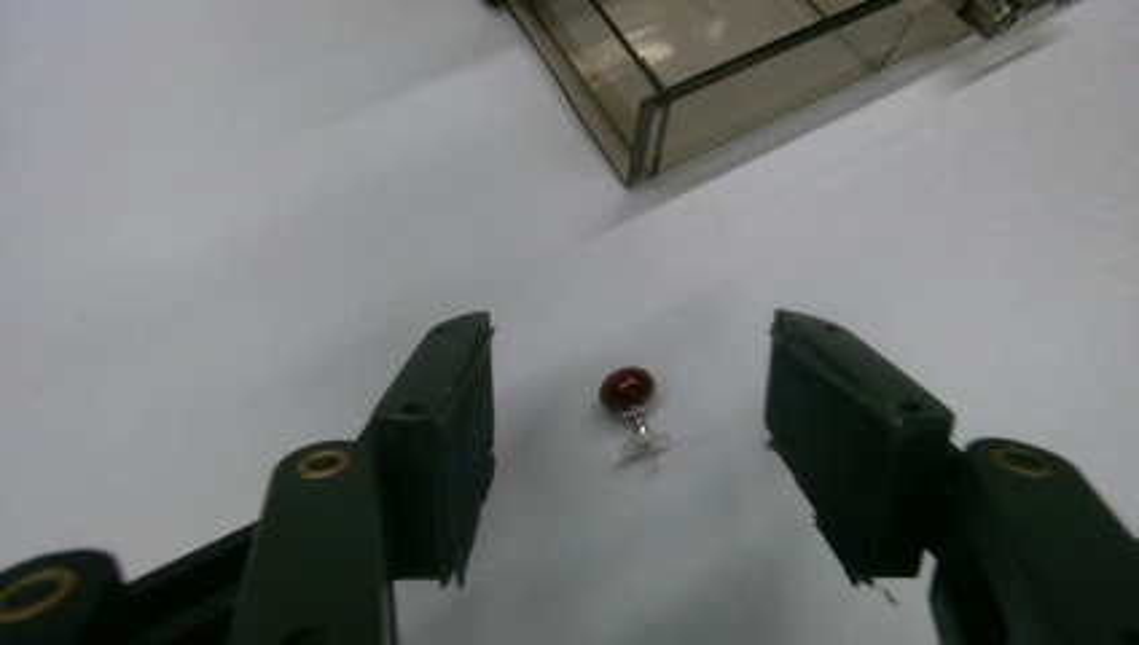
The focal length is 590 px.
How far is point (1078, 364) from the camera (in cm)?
12.7
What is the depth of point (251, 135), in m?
0.155
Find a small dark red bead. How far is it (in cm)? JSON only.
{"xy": [627, 385], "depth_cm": 11.7}
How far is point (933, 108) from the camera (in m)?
0.156
